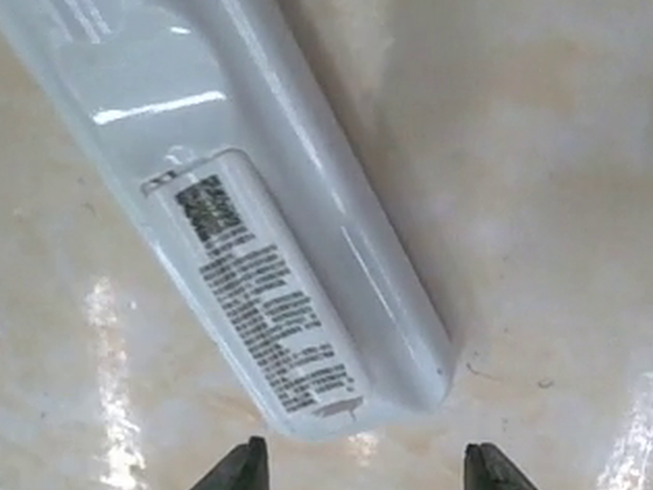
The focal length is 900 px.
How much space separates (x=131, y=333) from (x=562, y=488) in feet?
0.39

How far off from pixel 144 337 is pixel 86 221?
0.113ft

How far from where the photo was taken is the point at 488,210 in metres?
0.19

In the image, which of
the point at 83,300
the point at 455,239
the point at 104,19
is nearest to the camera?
the point at 104,19

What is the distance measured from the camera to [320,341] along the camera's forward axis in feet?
0.62

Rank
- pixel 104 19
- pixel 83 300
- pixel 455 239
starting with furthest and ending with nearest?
1. pixel 83 300
2. pixel 455 239
3. pixel 104 19

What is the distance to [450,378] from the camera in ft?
0.64

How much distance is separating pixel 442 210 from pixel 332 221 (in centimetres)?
2.9

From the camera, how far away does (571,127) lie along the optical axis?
0.583ft

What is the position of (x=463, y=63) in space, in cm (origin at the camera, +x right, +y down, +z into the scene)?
(2.7, -3.5, 17.6)

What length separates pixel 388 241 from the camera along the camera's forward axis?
0.18 metres

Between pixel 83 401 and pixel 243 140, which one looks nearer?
pixel 243 140

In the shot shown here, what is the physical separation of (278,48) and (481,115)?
0.04m

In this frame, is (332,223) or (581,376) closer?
(332,223)

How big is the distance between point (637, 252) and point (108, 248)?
0.12m

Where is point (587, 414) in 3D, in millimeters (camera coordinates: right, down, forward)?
(65, 42, 214)

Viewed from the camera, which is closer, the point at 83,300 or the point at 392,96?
the point at 392,96

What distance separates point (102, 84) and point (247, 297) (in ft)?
0.17

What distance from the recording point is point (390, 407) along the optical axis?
0.20 m

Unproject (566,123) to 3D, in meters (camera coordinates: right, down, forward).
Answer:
(0.048, -0.024, 0.178)

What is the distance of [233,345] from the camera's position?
7.81 inches

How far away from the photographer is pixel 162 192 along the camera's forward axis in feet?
0.59

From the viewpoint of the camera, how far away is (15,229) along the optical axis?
222mm
